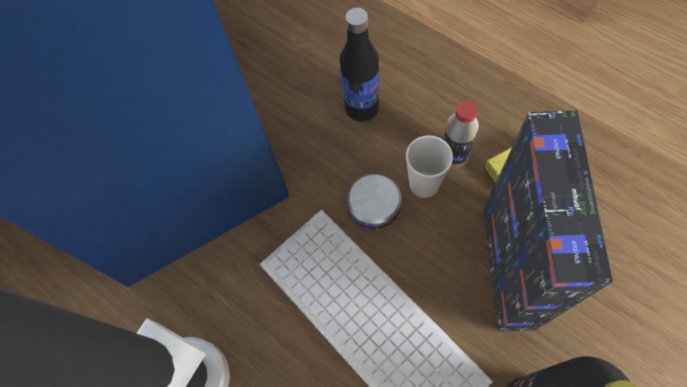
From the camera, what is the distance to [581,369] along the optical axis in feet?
1.753

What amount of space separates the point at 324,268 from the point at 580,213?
1.307ft

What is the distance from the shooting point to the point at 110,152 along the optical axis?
0.581 meters

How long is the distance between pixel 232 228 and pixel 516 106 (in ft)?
1.712

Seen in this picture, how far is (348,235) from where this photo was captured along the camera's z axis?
872 millimetres

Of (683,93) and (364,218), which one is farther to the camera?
(683,93)

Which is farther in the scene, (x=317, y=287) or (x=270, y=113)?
(x=270, y=113)

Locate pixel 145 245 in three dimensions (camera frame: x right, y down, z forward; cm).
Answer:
(-28.2, 7.4, 78.1)

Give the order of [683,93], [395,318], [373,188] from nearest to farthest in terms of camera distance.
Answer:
[395,318] < [373,188] < [683,93]

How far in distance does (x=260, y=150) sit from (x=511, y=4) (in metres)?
1.569

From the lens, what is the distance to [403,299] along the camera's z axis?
2.655ft

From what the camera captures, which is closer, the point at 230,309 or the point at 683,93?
the point at 230,309

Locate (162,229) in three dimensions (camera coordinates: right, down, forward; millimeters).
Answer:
(-254, 50, 769)

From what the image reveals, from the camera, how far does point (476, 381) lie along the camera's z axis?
2.491 feet

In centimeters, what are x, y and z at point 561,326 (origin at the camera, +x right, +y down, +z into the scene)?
(31.7, 19.3, 79.7)

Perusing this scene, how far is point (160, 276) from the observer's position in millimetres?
865

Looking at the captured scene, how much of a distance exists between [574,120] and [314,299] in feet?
1.441

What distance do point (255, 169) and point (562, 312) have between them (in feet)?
1.446

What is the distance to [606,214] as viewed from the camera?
0.858 meters

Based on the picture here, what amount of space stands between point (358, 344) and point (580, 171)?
39.5 centimetres

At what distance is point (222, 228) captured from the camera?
0.868 meters

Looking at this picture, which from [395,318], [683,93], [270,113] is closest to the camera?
[395,318]

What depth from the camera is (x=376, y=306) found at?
0.811 metres
